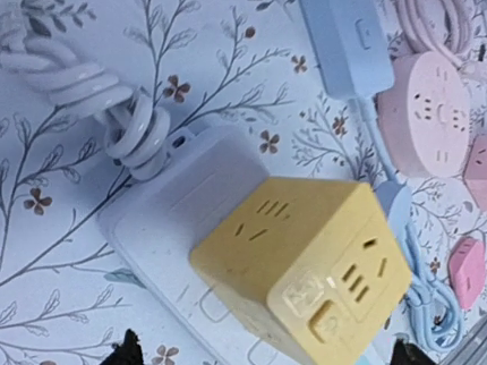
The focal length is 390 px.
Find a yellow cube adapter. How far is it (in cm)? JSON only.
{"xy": [306, 264], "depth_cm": 12.2}
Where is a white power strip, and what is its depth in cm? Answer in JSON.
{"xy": [160, 220], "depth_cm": 15.3}
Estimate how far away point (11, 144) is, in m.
0.144
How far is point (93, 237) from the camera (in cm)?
16.5
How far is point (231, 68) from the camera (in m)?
0.207
